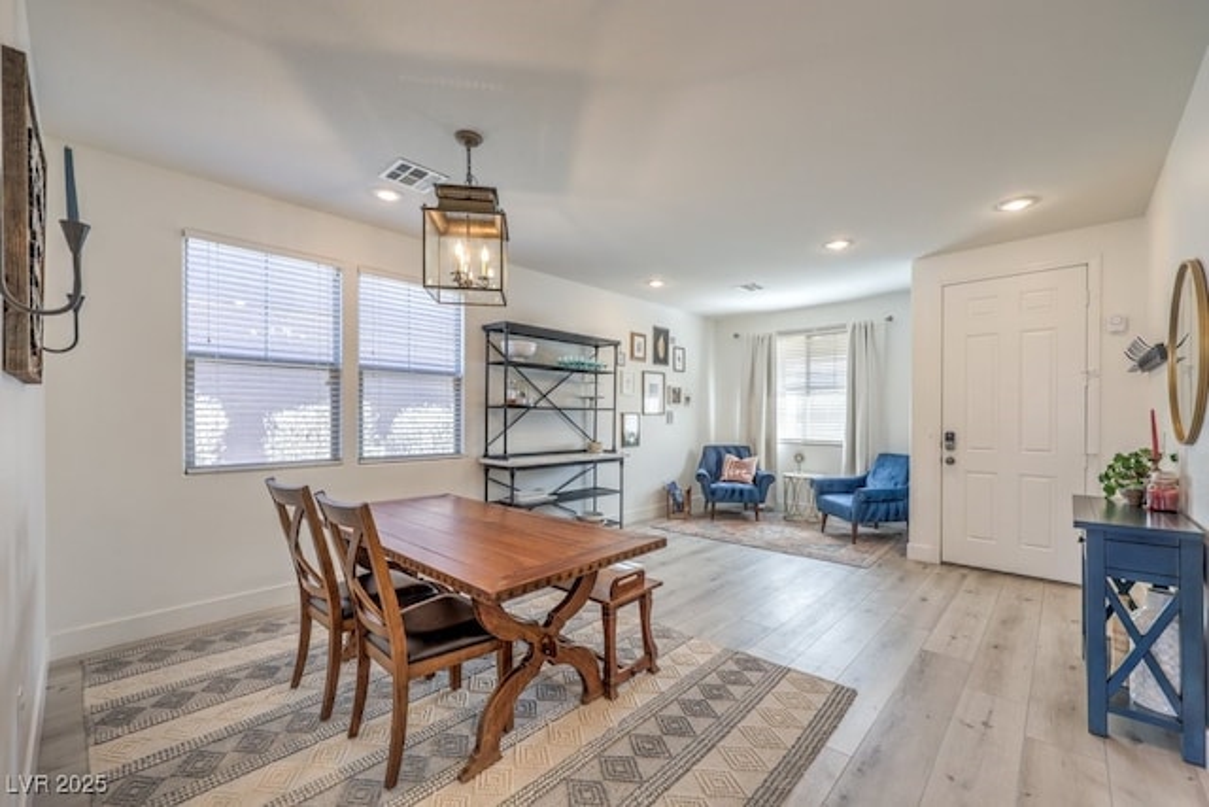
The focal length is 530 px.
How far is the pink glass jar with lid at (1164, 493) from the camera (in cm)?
231.2
